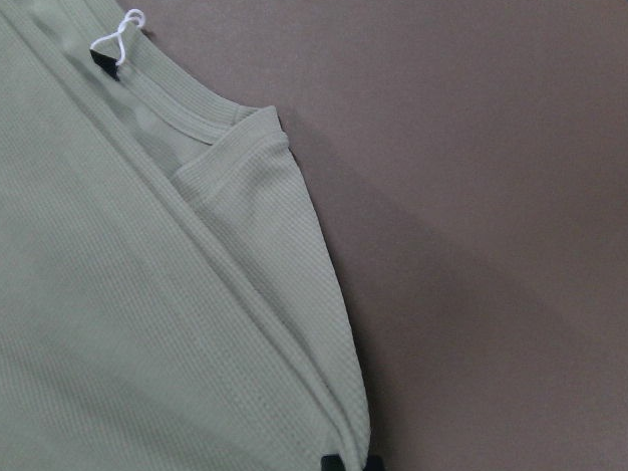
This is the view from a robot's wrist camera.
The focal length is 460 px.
- Now find how far the point at (324, 240) is from the point at (539, 239). (in cm) Leave out the unit.
= 9.9
- Now find how far the point at (619, 370) is from the point at (560, 244). (in cm) Leave out the unit.
= 6.0
- Now find how far the point at (211, 311) is from the point at (165, 134). (in cm) Leave out the unit.
= 9.7
- What distance separates the point at (539, 239) from the camera (cm)? Leave out the unit.
= 21.5
